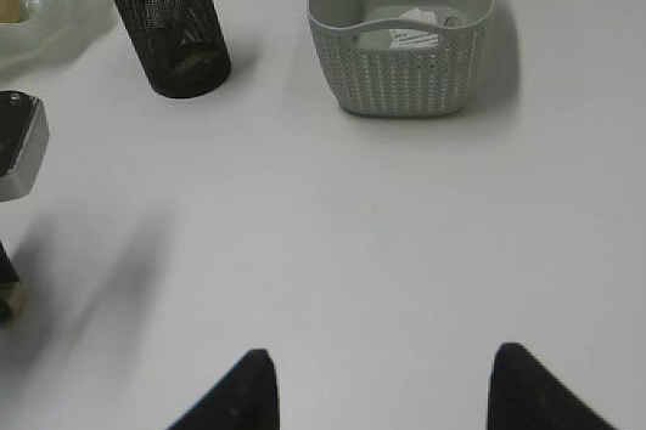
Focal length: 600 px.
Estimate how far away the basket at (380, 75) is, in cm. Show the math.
Physical size: about 13.1 cm
Opposite edges: (319, 58), (482, 58)
Size in the image = 482 - 319 = 163 px
Depth = focal length * physical size / size in the image = 600 * 13.1 / 163 = 48.2 cm
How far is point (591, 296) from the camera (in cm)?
40.3
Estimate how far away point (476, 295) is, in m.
0.407
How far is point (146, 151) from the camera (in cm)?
51.1
